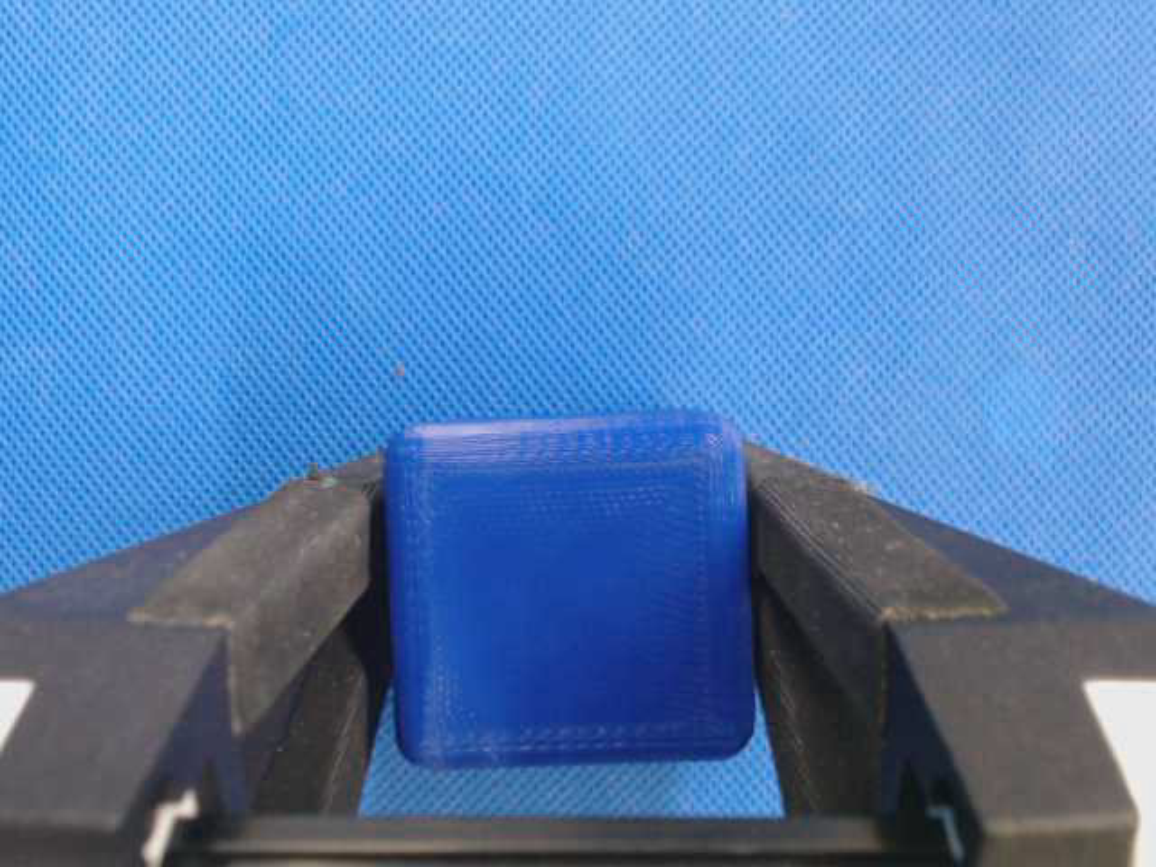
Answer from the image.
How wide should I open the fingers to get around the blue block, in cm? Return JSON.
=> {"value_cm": 4.1}
